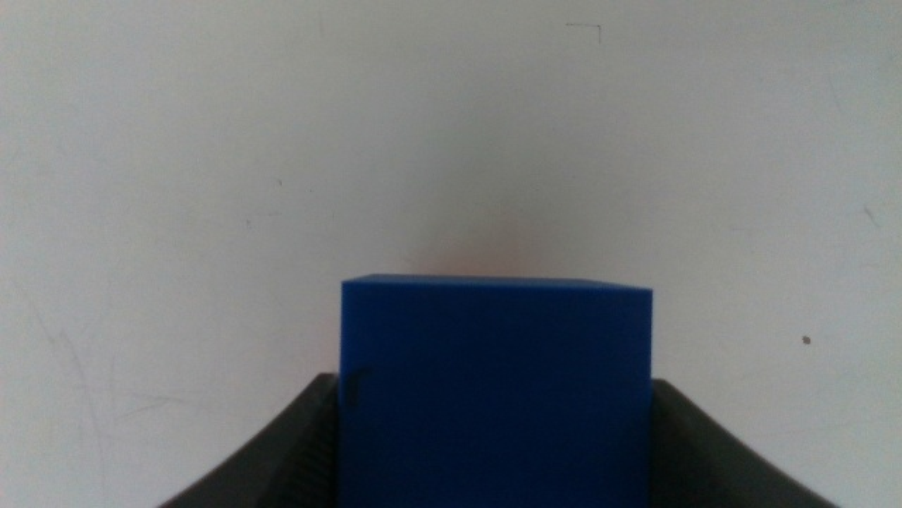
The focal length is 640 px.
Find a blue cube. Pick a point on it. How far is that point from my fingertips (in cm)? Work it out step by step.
Where the fingertips would meet: pixel (481, 429), depth ≈ 11.9 cm
Blue cube: pixel (496, 385), depth ≈ 9.9 cm
Forward = object depth − fingertip depth = 9.9 − 11.9 = -2.0 cm
Right of the fingertips ≈ 0.1 cm
Down from the fingertips ≈ -1.2 cm
Distance = √(forward² + right² + down²) = √((-2.0)² + 0.1² + (-1.2)²) = 2.3 cm
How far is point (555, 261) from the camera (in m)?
0.26
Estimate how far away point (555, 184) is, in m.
0.26
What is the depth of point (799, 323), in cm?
25.9
